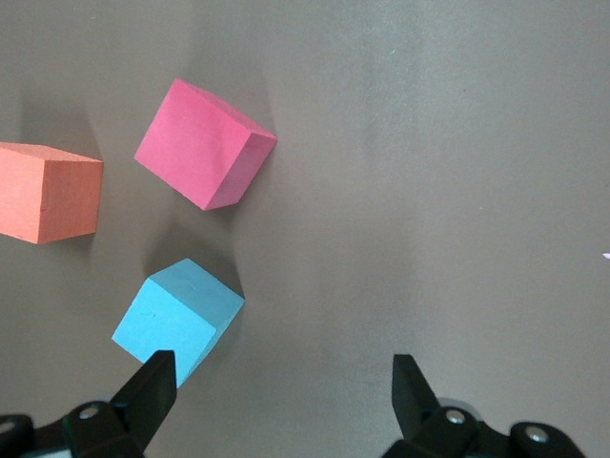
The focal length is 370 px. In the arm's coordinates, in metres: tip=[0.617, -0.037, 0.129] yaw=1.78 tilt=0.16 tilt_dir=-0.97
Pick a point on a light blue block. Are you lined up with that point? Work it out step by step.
Light blue block: at (183, 309)
Going straight down, the gripper lands at: (320, 286)
Error right in the picture ≈ -0.088 m
Error up in the picture ≈ -0.003 m
Picture right, in the arm's axes = (cos(yaw), sin(yaw)) = (cos(1.78), sin(1.78)) = (-0.208, 0.978)
Picture up, in the arm's axes = (-sin(yaw), cos(yaw)) = (-0.978, -0.208)
Move = error right * picture right + error up * picture up = -0.088 * (-0.208, 0.978) + (-0.003) * (-0.978, -0.208) = (0.021, -0.085) m
Target = tip + move = (0.617, -0.037) + (0.021, -0.085) = (0.638, -0.122) m
Length of the move = sqrt(0.021^2 + (-0.085)^2) = 0.088 m
Lined up (within 0.02 m)? 0.088 >= 0.02, so no
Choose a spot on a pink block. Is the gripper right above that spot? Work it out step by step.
Pink block: at (202, 147)
Going straight down, the gripper lands at: (320, 286)
Error right in the picture ≈ -0.065 m
Error up in the picture ≈ 0.106 m
Picture right, in the arm's axes = (cos(yaw), sin(yaw)) = (cos(1.78), sin(1.78)) = (-0.208, 0.978)
Picture up, in the arm's axes = (-sin(yaw), cos(yaw)) = (-0.978, -0.208)
Move = error right * picture right + error up * picture up = -0.065 * (-0.208, 0.978) + 0.106 * (-0.978, -0.208) = (-0.090, -0.086) m
Target = tip + move = (0.617, -0.037) + (-0.090, -0.086) = (0.527, -0.123) m
Length of the move = sqrt((-0.090)^2 + (-0.086)^2) = 0.124 m
Lined up (within 0.02 m)? 0.124 >= 0.02, so no
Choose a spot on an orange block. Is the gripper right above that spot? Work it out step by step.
Orange block: at (50, 185)
Going straight down, the gripper lands at: (320, 286)
Error right in the picture ≈ -0.188 m
Error up in the picture ≈ 0.084 m
Picture right, in the arm's axes = (cos(yaw), sin(yaw)) = (cos(1.78), sin(1.78)) = (-0.208, 0.978)
Picture up, in the arm's axes = (-sin(yaw), cos(yaw)) = (-0.978, -0.208)
Move = error right * picture right + error up * picture up = -0.188 * (-0.208, 0.978) + 0.084 * (-0.978, -0.208) = (-0.043, -0.201) m
Target = tip + move = (0.617, -0.037) + (-0.043, -0.201) = (0.574, -0.238) m
Length of the move = sqrt((-0.043)^2 + (-0.201)^2) = 0.206 m
Lined up (within 0.02 m)? 0.206 >= 0.02, so no
